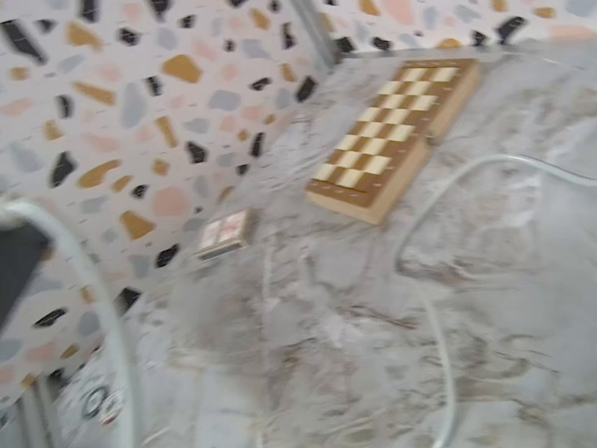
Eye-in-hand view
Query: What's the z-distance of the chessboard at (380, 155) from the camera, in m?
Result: 0.506 m
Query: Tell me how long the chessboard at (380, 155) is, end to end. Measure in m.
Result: 0.242 m
